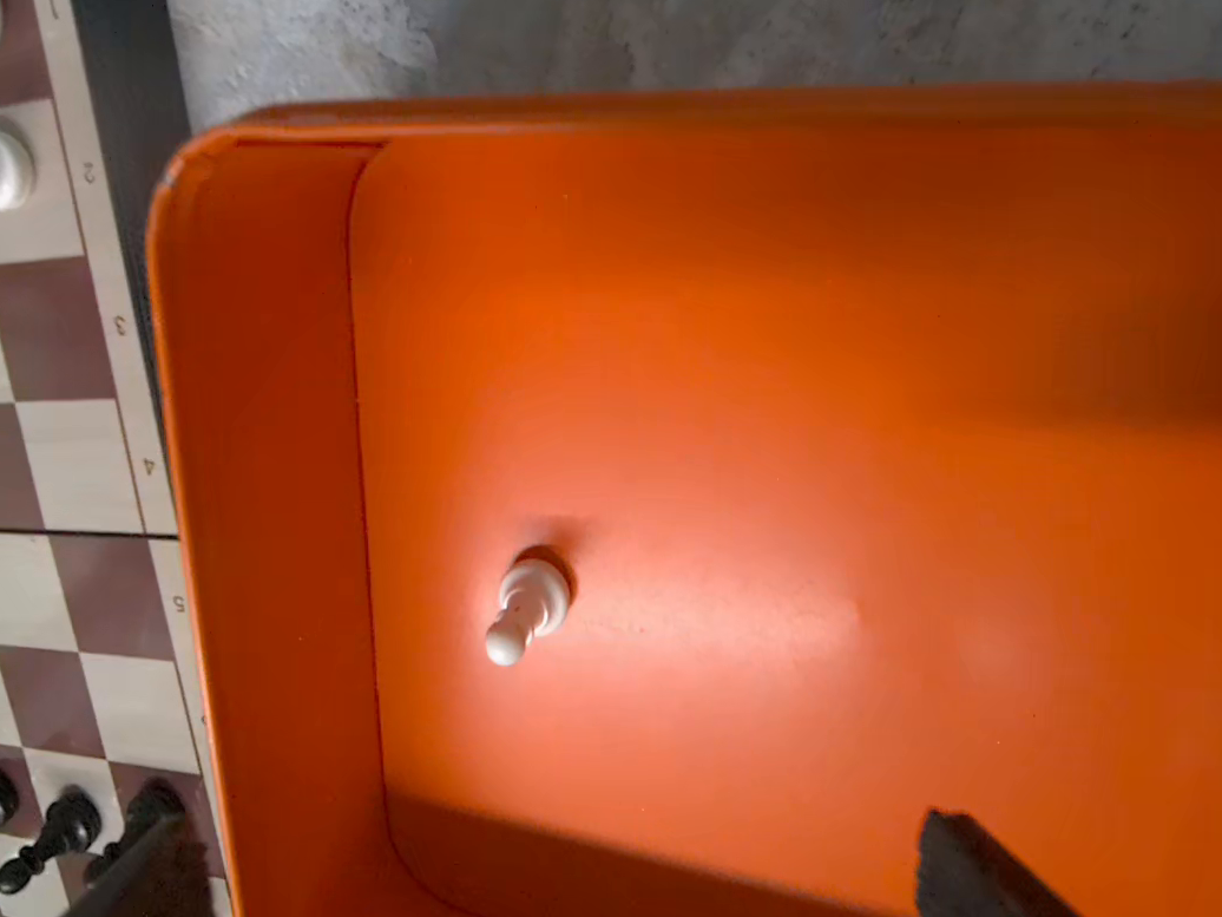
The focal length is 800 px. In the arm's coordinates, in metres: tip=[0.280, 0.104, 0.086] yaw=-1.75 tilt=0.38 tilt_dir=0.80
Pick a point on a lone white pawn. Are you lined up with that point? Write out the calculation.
Lone white pawn: at (529, 603)
Going straight down, the gripper lands at: (663, 568)
Offset right in the image ≈ -0.025 m
Offset up in the image ≈ -0.006 m
Image right, in the arm's axes = (cos(yaw), sin(yaw)) = (cos(-1.75), sin(-1.75)) = (-0.178, -0.984)
Image up, in the arm's axes = (-sin(yaw), cos(yaw)) = (0.984, -0.178)
Move = offset right × image right + offset up × image up = -0.025 × (-0.178, -0.984) + (-0.006) × (0.984, -0.178) = (-0.001, 0.026) m
New position = tip + move = (0.280, 0.104) + (-0.001, 0.026) = (0.279, 0.130) m
Distance to move = √((-0.001)² + 0.026²) = 0.026 m
Lined up (within 0.02 m)? 0.026 ≥ 0.02, so no
